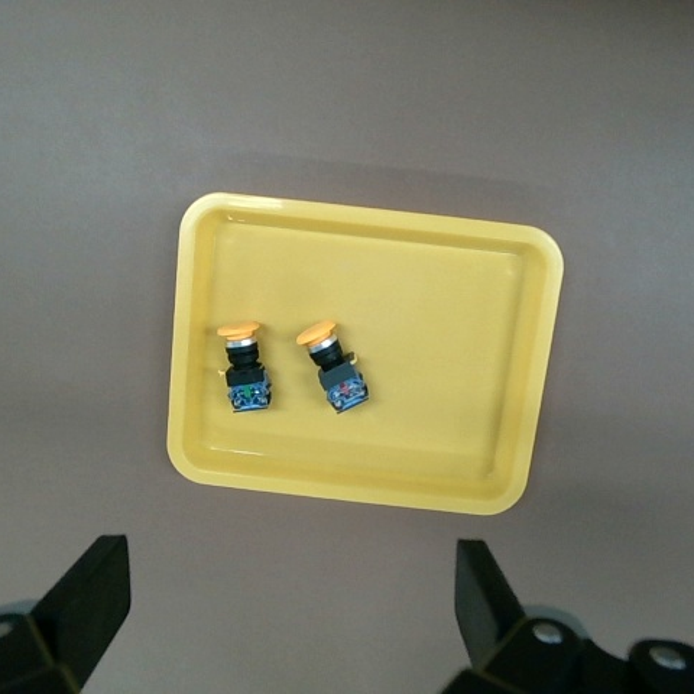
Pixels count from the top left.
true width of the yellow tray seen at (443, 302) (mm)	330
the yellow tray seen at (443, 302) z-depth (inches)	20.3
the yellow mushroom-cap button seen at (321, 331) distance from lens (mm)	490
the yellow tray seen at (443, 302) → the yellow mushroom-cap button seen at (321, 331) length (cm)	11.7
